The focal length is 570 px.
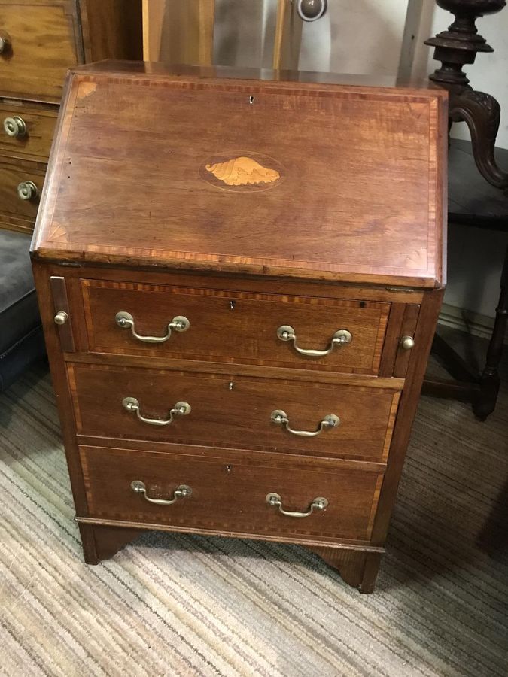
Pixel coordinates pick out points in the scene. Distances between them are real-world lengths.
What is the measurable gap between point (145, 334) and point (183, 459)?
0.30 metres

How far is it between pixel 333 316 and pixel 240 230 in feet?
0.65

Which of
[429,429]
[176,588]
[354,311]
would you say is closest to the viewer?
[354,311]

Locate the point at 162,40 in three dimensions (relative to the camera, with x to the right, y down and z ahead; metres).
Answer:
(-0.22, -0.71, 1.36)

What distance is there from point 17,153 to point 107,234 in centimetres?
80

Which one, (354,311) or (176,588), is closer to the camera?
(354,311)

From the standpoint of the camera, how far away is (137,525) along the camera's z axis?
1.24 m

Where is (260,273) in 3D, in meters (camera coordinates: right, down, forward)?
(0.01, -0.10, 0.87)

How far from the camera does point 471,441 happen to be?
1.73 meters

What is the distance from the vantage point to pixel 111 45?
53.4 inches

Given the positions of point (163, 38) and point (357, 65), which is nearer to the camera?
point (163, 38)

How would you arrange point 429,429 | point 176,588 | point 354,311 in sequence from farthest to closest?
1. point 429,429
2. point 176,588
3. point 354,311

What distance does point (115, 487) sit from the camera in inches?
46.6

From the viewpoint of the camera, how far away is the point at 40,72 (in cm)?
136

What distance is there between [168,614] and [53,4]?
1348mm

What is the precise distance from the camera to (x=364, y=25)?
1.82 m

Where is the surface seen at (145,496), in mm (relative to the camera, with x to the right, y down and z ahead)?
(-223, 324, 1180)

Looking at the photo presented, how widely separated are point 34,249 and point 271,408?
18.8 inches

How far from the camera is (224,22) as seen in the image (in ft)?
6.33

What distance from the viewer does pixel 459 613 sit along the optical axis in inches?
49.3

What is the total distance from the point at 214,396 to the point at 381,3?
1.44 m

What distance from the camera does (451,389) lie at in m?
1.80

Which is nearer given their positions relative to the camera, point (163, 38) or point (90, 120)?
point (90, 120)
